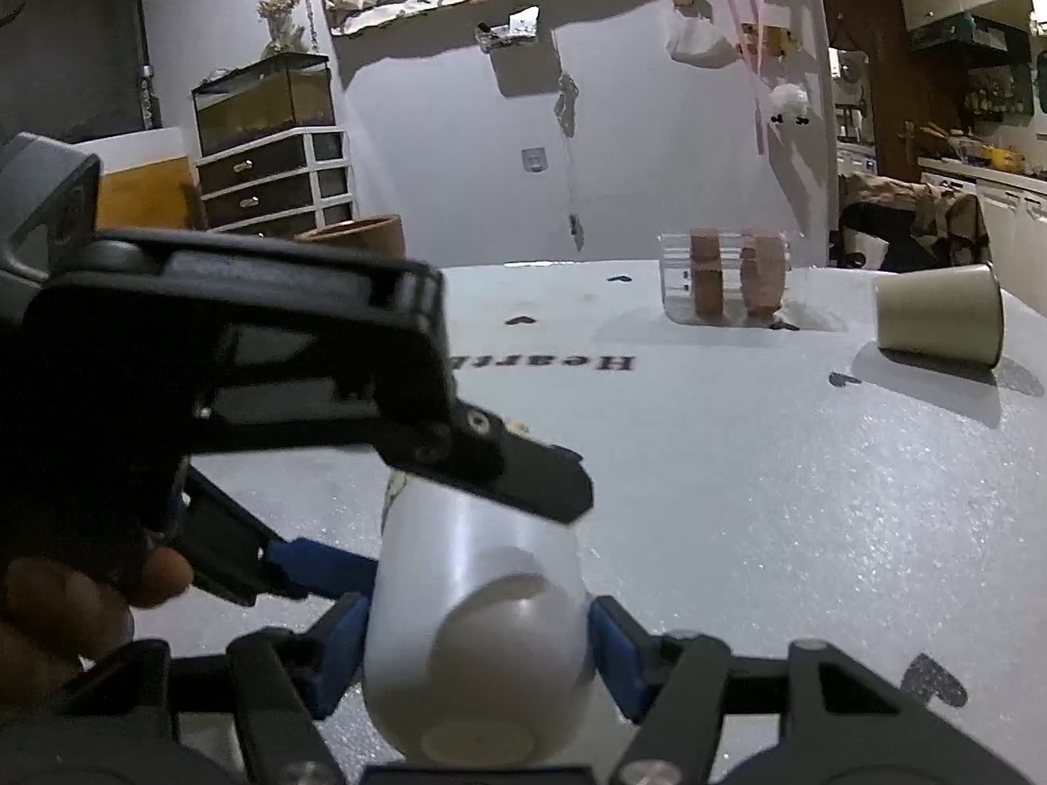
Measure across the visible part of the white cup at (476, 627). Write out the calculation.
True size: about 4.5 cm
Endpoints: (371, 612), (587, 643)
Size in pixels = sqrt((587 - 371)^2 + (643 - 612)^2) = 218 px
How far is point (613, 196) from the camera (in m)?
1.201
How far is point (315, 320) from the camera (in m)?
0.086
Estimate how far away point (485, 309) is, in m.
0.569
